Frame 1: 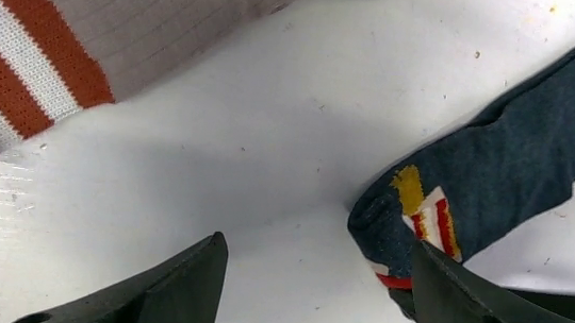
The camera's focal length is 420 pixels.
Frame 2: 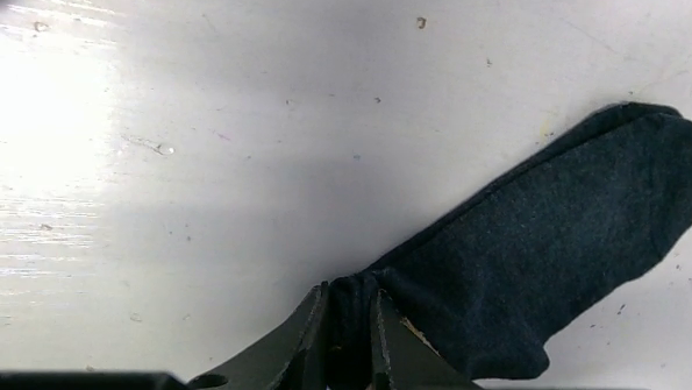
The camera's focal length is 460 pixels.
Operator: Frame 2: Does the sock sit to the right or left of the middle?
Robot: right
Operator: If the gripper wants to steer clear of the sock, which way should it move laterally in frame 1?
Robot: left
